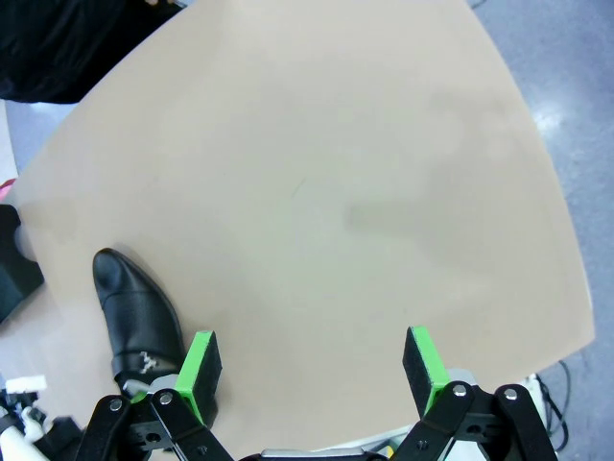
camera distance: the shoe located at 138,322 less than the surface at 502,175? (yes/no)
no

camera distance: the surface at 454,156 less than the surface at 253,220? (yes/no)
yes

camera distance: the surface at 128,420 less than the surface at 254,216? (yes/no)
yes

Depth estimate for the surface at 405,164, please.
That's 33.7 centimeters.

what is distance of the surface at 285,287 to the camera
It's roughly 38.6 centimeters from the lens.

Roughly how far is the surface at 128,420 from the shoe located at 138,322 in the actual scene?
I get 33.9 centimeters.

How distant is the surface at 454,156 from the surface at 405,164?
5.2 centimeters

